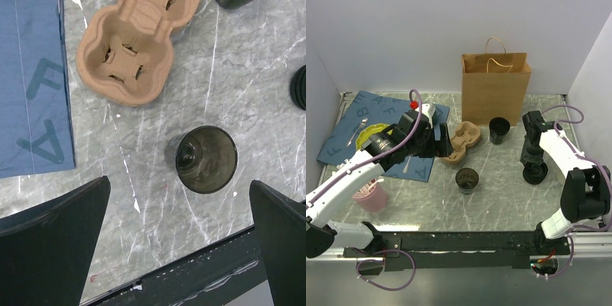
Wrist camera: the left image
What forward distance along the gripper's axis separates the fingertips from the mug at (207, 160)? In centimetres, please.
~16.7 cm.

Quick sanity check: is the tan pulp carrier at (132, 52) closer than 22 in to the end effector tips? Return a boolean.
True

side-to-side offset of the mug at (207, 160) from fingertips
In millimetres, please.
Right by 33 mm.

